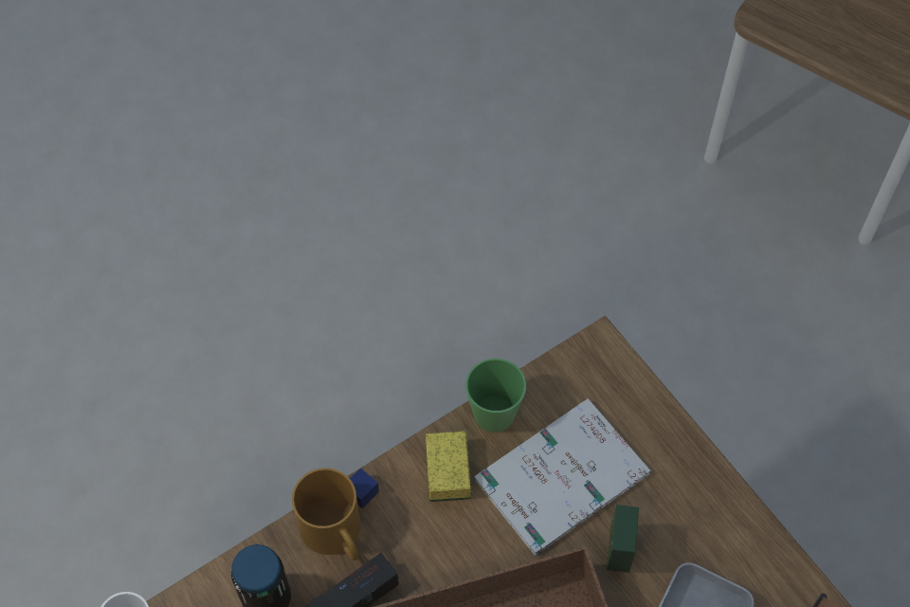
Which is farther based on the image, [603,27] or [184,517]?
[603,27]

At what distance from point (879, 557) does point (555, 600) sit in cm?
103.4

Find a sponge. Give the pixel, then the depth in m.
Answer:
[447, 466], 2.044 m

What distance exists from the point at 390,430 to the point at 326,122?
0.78 meters

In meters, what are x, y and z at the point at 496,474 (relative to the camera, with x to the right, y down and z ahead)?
(0.059, 0.245, 2.067)

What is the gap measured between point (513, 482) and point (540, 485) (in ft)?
0.13

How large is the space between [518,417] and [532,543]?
0.659ft

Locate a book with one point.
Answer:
(561, 476)

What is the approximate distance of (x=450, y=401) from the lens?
9.608 ft

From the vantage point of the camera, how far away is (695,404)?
9.596 ft

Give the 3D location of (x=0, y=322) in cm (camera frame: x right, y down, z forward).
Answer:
(-95.1, 4.1, 302.0)

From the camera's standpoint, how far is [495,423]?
2072mm

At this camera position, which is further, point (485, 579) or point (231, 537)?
point (231, 537)

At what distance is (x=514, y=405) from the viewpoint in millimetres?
2030

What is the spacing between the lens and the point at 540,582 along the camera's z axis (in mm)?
1998

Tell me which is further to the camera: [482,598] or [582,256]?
[582,256]

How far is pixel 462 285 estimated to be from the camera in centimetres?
306.3

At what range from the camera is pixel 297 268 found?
10.119 ft

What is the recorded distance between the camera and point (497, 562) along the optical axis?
201.5cm
